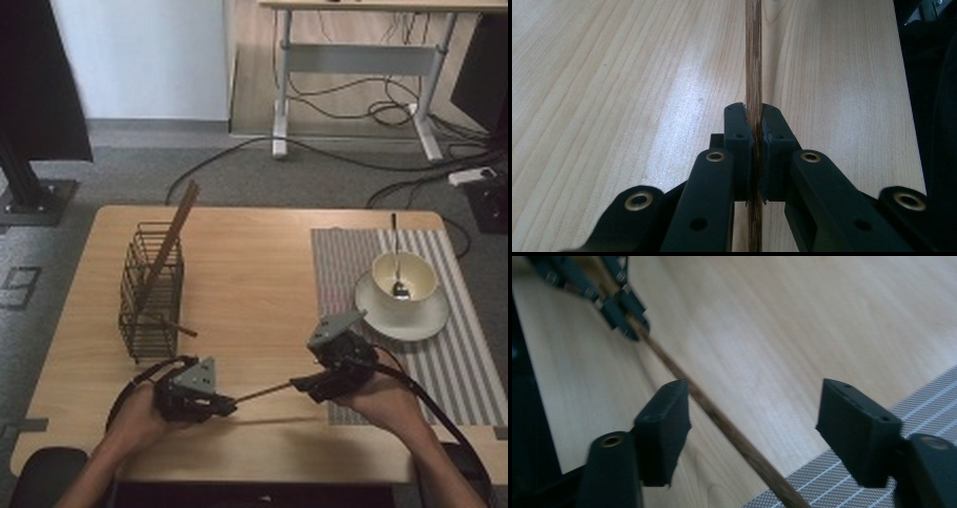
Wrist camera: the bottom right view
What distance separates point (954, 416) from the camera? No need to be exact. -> Roughly 20 cm.
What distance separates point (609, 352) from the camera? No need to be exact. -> Roughly 22 cm.
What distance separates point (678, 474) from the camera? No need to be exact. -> Roughly 18 cm.
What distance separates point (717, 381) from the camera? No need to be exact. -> Roughly 21 cm.
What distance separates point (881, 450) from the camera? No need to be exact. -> Roughly 7 cm.
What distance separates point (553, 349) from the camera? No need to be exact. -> Roughly 22 cm.
